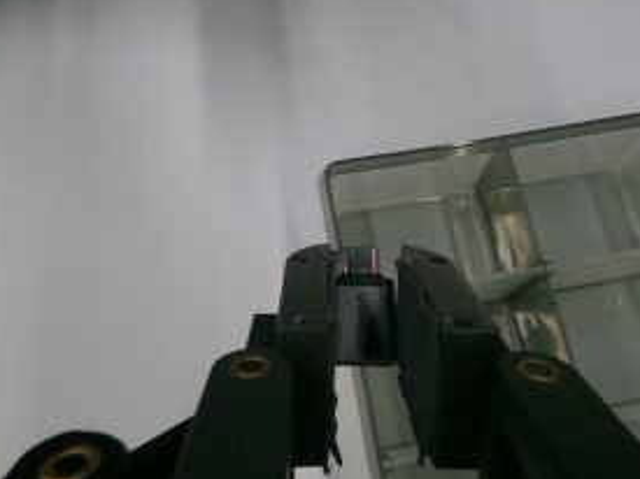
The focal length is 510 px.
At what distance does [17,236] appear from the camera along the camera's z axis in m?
0.215

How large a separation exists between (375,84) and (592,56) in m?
0.104

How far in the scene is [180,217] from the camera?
0.217 meters

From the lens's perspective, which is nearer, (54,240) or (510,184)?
(510,184)

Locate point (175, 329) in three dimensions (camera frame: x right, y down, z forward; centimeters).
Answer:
(-5.8, 3.6, 20.1)

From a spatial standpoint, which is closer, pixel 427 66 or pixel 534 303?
pixel 534 303

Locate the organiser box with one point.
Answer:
[566,319]

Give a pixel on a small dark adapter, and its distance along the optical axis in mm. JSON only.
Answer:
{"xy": [364, 312], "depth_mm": 93}

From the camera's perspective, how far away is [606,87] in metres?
0.235

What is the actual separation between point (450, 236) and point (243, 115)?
0.108m

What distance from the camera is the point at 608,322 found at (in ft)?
0.648

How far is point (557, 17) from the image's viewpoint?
249mm

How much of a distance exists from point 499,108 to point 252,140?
113mm

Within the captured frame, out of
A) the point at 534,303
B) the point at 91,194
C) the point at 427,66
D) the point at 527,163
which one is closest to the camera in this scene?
the point at 534,303

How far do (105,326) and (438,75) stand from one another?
18.4cm

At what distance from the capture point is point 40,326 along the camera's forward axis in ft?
0.661

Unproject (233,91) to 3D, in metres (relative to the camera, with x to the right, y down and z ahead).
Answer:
(-0.040, -0.069, 0.237)

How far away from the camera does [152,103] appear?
0.773 feet

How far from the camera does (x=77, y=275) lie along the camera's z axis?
20.8cm
